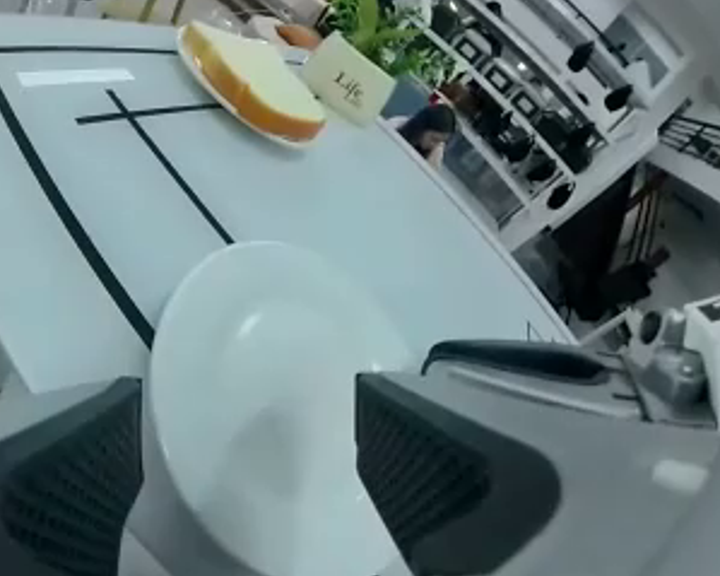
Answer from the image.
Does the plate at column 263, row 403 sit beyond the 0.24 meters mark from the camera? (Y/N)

N.

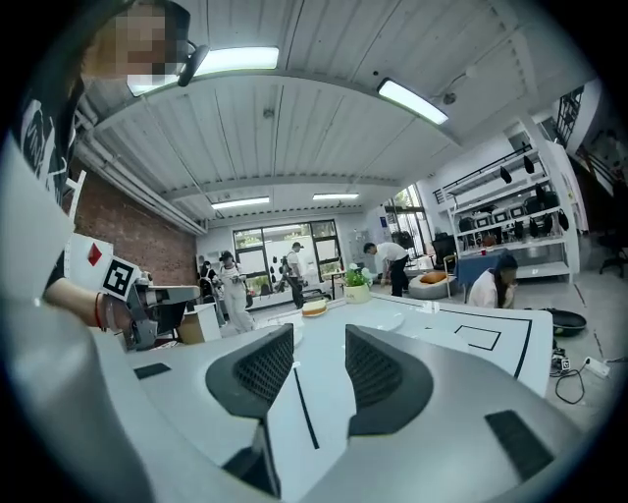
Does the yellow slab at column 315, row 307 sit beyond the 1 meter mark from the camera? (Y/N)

N.

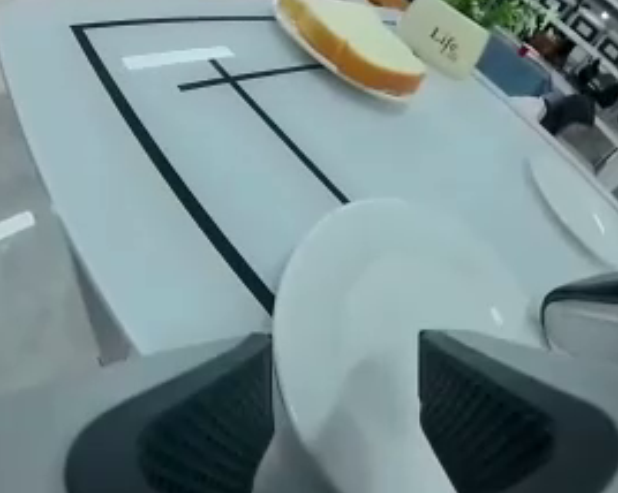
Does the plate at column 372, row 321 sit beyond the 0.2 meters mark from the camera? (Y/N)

N.

